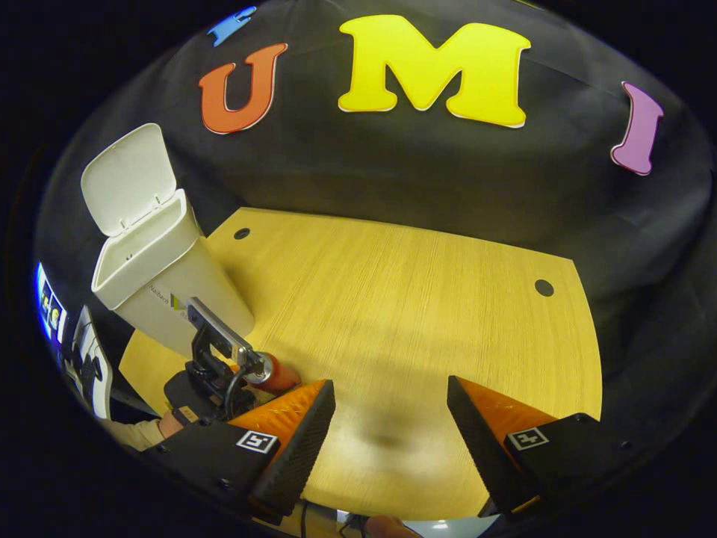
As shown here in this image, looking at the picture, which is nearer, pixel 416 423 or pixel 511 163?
pixel 416 423

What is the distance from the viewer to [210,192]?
689 millimetres

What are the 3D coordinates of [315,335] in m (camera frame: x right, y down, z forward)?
(-0.083, 0.139, 0.432)

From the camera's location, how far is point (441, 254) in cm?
55.4

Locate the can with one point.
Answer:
(280, 376)

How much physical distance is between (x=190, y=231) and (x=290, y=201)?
1.438ft

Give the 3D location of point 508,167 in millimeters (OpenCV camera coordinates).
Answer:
(293, -239, 376)

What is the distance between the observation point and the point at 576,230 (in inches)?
15.77

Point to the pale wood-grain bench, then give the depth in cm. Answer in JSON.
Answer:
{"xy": [420, 314], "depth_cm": 44.4}

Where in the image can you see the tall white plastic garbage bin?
(166, 288)

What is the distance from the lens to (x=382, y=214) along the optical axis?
1.972 feet

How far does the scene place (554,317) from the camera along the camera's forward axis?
38.7 cm

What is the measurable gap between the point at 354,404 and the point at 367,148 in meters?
0.56

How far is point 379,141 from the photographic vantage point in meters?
0.44

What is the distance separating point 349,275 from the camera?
53.3cm

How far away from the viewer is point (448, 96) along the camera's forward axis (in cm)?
31.0

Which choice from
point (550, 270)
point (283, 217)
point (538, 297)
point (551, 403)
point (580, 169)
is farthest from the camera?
point (283, 217)

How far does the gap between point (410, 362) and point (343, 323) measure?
151 mm

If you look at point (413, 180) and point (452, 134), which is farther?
point (413, 180)

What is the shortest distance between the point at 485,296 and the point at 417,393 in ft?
0.89
